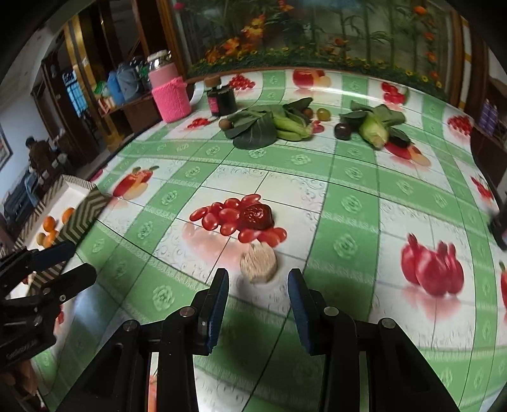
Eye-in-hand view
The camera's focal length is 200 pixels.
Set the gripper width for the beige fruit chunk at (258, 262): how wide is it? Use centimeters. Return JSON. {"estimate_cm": 2.7}
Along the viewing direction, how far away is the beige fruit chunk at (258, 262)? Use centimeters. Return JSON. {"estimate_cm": 13.3}
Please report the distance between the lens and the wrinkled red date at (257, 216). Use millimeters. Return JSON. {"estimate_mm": 161}
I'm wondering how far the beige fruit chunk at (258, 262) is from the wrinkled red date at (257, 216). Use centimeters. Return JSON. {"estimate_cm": 4.3}
